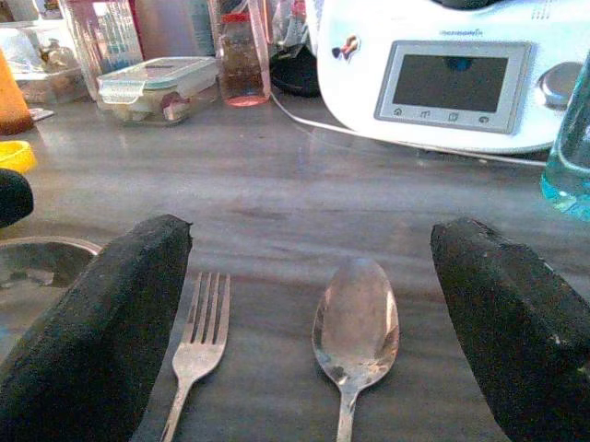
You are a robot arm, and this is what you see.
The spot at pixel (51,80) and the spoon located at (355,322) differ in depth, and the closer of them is the spoon located at (355,322).
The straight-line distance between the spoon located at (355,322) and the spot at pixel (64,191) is 302 millimeters.
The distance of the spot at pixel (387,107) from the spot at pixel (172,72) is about 288 millimeters.
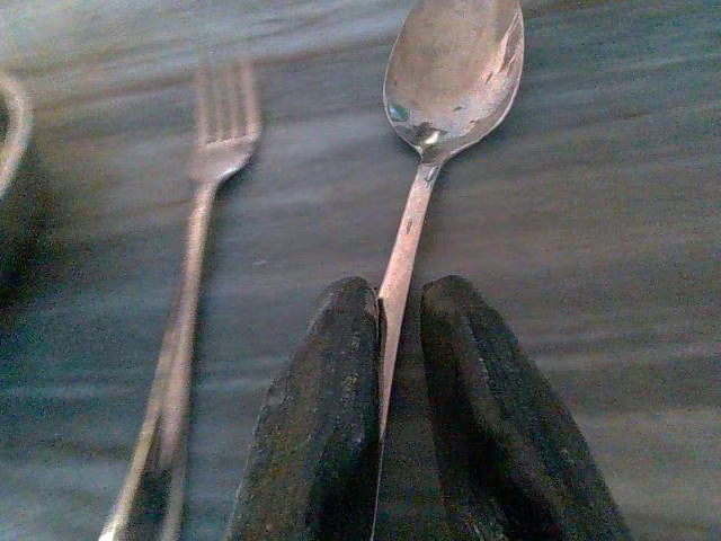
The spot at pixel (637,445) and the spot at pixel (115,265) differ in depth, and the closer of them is the spot at pixel (637,445).
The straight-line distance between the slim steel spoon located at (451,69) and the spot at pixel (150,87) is 126 millimeters.
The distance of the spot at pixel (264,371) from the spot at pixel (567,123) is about 104 millimeters.
